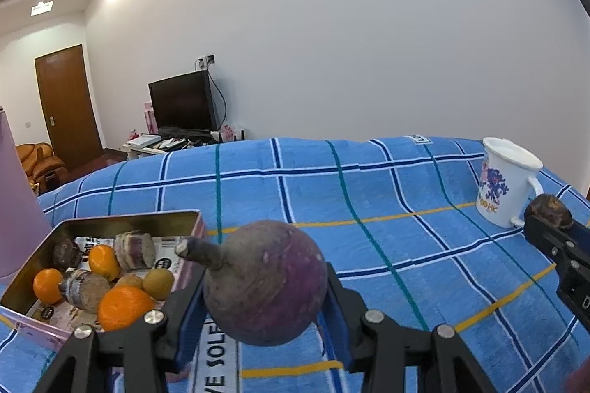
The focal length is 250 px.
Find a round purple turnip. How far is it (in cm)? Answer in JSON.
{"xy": [267, 290], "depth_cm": 8.6}
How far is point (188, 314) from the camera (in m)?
0.088
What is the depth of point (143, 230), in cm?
25.7
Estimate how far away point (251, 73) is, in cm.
144.3
